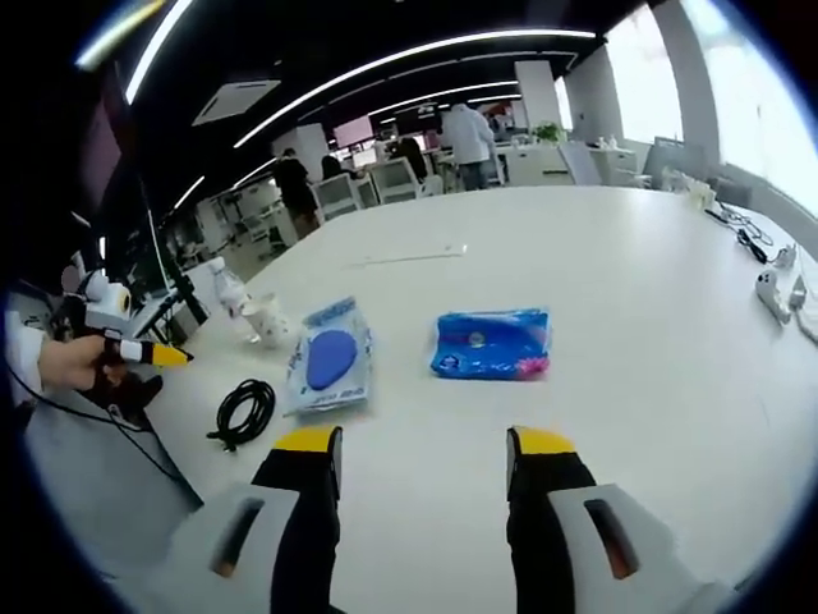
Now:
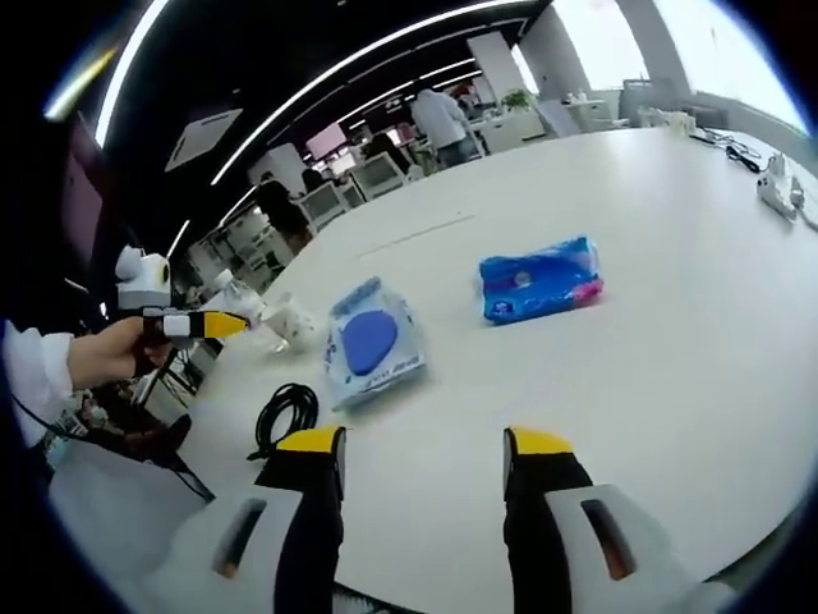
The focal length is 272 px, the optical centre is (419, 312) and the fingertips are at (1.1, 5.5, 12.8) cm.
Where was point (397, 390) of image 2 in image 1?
[339, 413]
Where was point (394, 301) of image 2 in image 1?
[360, 327]
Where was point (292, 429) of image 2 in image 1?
[249, 420]
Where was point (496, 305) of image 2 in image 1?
[445, 358]
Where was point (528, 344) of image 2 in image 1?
[461, 404]
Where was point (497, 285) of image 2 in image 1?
[452, 340]
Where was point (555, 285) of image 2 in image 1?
[504, 353]
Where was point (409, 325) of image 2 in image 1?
[366, 356]
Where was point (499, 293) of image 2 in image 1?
[452, 347]
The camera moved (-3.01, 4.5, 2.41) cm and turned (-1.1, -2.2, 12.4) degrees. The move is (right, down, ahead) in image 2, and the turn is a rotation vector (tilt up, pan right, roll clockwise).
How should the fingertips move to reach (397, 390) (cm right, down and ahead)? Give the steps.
Match in image 1: (339, 413)
Lens distortion: too large to triangulate
Depth ≈ 26.2 cm
Right of the camera ≈ -2.2 cm
Down from the camera ≈ 7.8 cm
From the fingertips = (right, down, depth) - fingertips = (-2.2, 7.8, 26.2) - (1.1, 5.5, 12.8) = (-3.3, 2.3, 13.4) cm
Would closing now pinch that exact spot? no
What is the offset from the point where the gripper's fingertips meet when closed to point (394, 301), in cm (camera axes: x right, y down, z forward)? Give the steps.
Match in image 1: (360, 327)
Lens distortion: small
Without the rotation = (360, 327) rotated by (1.1, 2.2, -12.4) degrees = (375, 333)
Parallax in y = 333 - 301 = 32 px
Pixels from centre = 333 - 312 = 21 px
Depth = (focal length * move down - pixels from centre * move ahead) / parallax = (272 * 4.5 - 21 * 2.41) / 32 = (1224 - 50.61) / 32 = 1173.39 / 32 = 36.7 cm
Right of the camera = (x - centre x) * depth / focal length = (394 - 419) * 36.7 / 272 = -3.4 cm
Down from the camera = (y - centre y) * depth / focal length = (301 - 312) * 36.7 / 272 = -1.5 cm
From the fingertips = (right, down, depth) - fingertips = (-3.4, -1.5, 36.7) - (1.1, 5.5, 12.8) = (-4.5, -7.0, 23.9) cm
Would closing now pinch that exact spot? no
